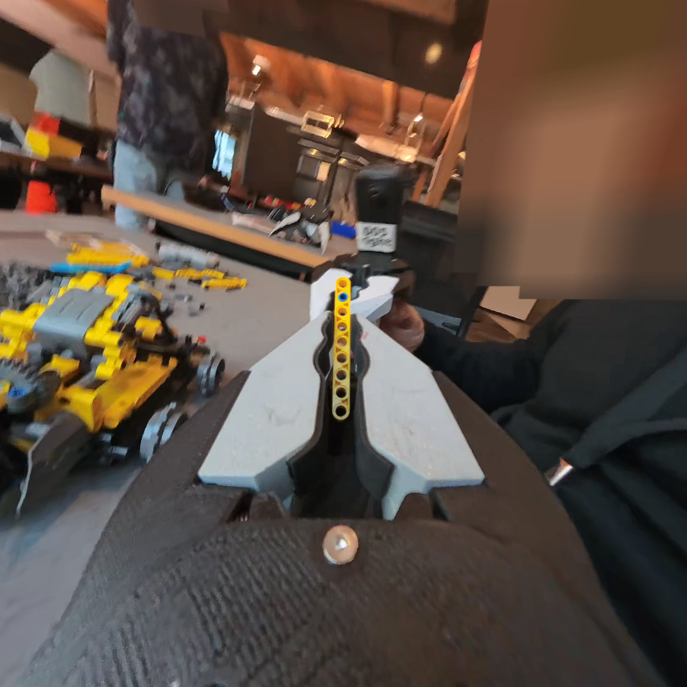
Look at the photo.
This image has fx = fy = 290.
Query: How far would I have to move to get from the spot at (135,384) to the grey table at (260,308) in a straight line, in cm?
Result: 32.6
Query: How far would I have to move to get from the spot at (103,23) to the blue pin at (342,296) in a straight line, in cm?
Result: 777.8
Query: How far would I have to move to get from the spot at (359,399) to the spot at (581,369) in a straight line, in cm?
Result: 22.3
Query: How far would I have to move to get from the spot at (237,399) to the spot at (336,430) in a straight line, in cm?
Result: 4.3
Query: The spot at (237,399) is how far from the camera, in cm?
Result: 8.4
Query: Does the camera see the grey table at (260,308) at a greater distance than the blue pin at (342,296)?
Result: Yes
